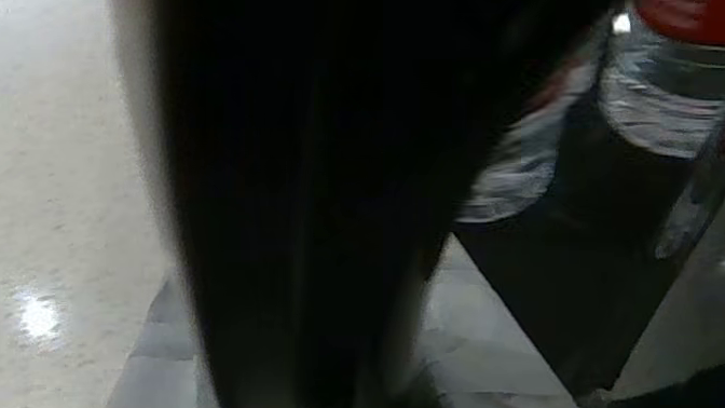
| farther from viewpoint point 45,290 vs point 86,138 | point 86,138 |
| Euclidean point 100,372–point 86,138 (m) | 0.15 |
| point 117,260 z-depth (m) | 0.33 |
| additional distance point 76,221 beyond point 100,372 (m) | 0.06 |
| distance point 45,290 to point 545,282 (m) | 0.23 |
